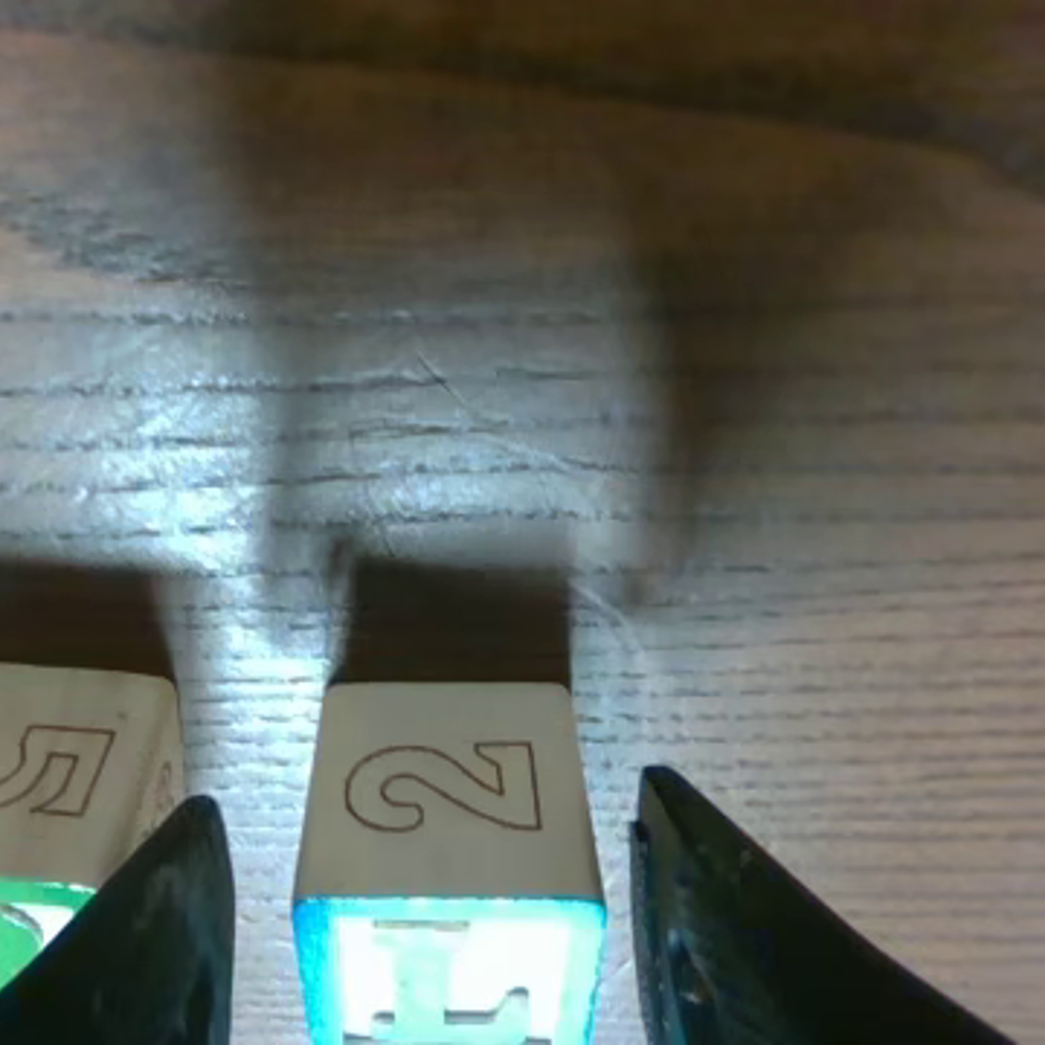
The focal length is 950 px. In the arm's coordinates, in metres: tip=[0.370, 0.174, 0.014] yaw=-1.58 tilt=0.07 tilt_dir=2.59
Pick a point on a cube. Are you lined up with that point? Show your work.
Cube: pixel (451, 915)
Spot straight below the gripper: (403, 864)
Error right in the picture: about 0.005 m
Error up in the picture: about -0.001 m
Picture right, in the arm's axes = (cos(yaw), sin(yaw)) = (cos(-1.58), sin(-1.58)) = (-0.009, -1.000)
Picture up, in the arm's axes = (-sin(yaw), cos(yaw)) = (1.000, -0.009)
Move = error right * picture right + error up * picture up = 0.005 * (-0.009, -1.000) + (-0.001) * (1.000, -0.009) = (-0.001, -0.005) m
Goal = tip + move = (0.370, 0.174) + (-0.001, -0.005) = (0.369, 0.169) m
Length of the move = sqrt((-0.001)^2 + (-0.005)^2) = 0.005 m
Lined up (within 0.02 m)? 0.005 < 0.02, so yes
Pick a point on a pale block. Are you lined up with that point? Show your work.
Pale block: pixel (18, 785)
Spot straight below the gripper: (403, 864)
Error right in the picture: about -0.041 m
Error up in the picture: about 0.004 m
Picture right, in the arm's axes = (cos(yaw), sin(yaw)) = (cos(-1.58), sin(-1.58)) = (-0.009, -1.000)
Picture up, in the arm's axes = (-sin(yaw), cos(yaw)) = (1.000, -0.009)
Move = error right * picture right + error up * picture up = -0.041 * (-0.009, -1.000) + 0.004 * (1.000, -0.009) = (0.004, 0.041) m
Goal = tip + move = (0.370, 0.174) + (0.004, 0.041) = (0.374, 0.215) m
Length of the move = sqrt(0.004^2 + 0.041^2) = 0.041 m
Lined up (within 0.02 m)? 0.041 >= 0.02, so no
